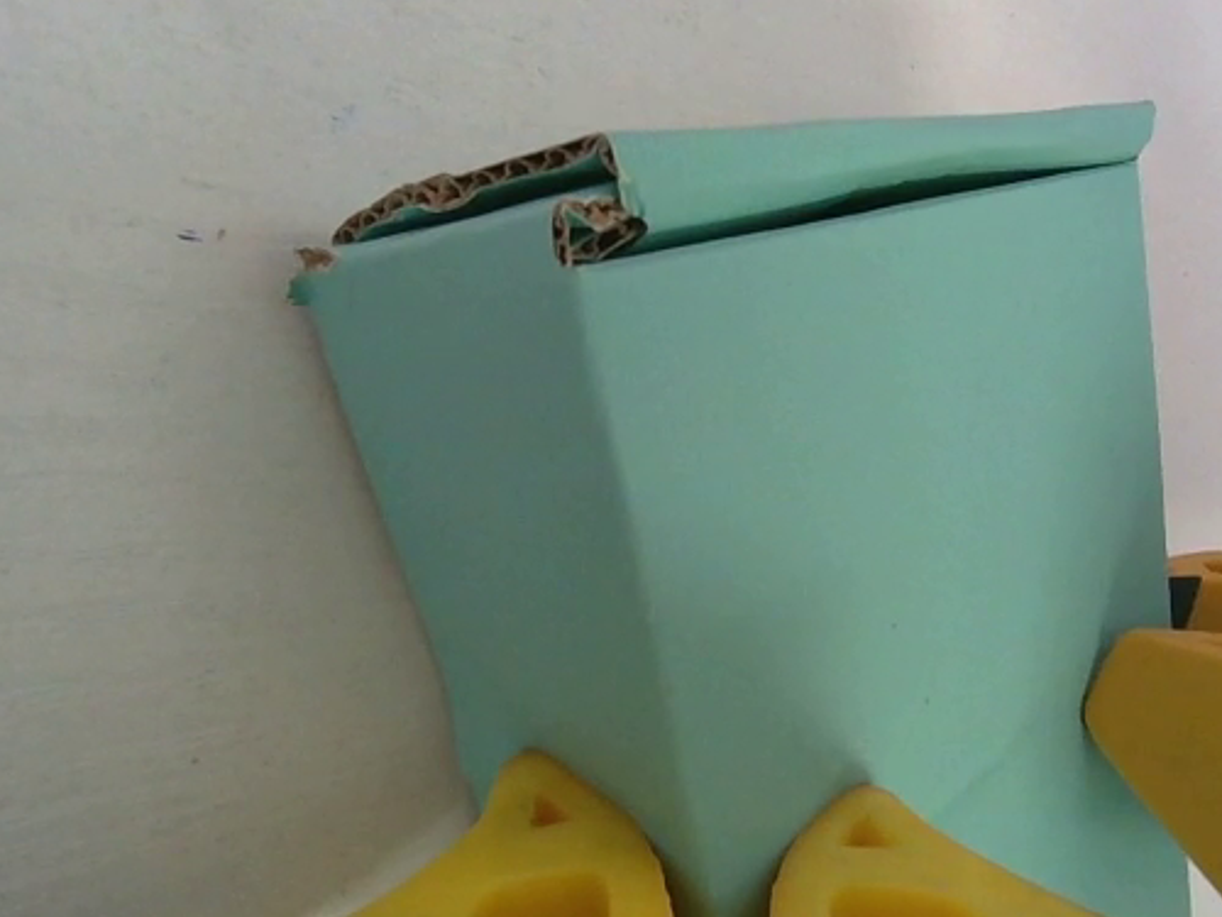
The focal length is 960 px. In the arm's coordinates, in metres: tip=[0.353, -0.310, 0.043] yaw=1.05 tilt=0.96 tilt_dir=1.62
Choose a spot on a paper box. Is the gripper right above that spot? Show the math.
Paper box: at (783, 509)
Spot straight below the gripper: (556, 777)
Gap right in the picture ≈ -0.012 m (as if seen from straight overhead; perspective puts the point's pixel right of the landing spot)
Gap up in the picture ≈ 0.032 m
Picture right, in the arm's axes = (cos(yaw), sin(yaw)) = (cos(1.05), sin(1.05)) = (0.498, 0.867)
Picture up, in the arm's axes = (-sin(yaw), cos(yaw)) = (-0.867, 0.498)
Move = gap right * picture right + gap up * picture up = -0.012 * (0.498, 0.867) + 0.032 * (-0.867, 0.498) = (-0.034, 0.006) m
Target = tip + move = (0.353, -0.310) + (-0.034, 0.006) = (0.319, -0.304) m
Length of the move = sqrt((-0.034)^2 + 0.006^2) = 0.035 m
Lined up (within 0.02 m)? 0.035 >= 0.02, so no
